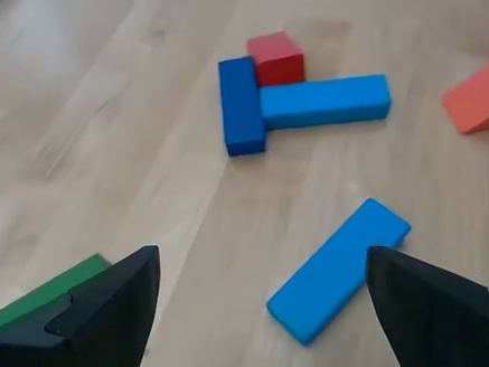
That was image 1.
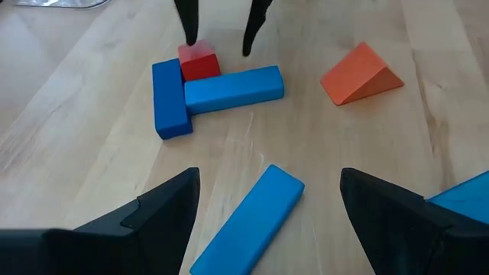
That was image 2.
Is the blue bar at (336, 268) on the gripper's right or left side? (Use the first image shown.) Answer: Right
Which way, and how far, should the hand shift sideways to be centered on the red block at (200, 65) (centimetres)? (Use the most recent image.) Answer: Left by 4.7 cm
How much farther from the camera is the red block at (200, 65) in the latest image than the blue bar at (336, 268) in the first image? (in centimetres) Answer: 3.0 cm
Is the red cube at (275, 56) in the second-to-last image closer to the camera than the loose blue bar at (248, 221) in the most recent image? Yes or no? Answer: No
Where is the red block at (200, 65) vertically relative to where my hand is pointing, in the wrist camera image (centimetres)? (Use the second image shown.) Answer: Up by 4.4 cm
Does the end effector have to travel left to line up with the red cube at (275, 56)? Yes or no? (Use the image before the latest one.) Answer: No
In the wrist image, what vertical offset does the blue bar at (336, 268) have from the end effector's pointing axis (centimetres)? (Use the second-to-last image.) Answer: Down by 3.0 cm
